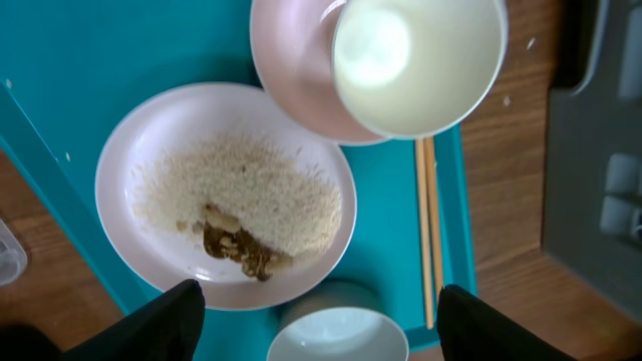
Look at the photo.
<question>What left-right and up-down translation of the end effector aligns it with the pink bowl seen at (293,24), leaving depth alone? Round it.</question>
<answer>2cm to the left, then 7cm up</answer>
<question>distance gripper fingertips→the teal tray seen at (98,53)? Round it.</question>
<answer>~22cm</answer>
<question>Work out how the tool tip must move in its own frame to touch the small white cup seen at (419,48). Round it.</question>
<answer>6cm to the right, then 6cm up, then 14cm forward</answer>
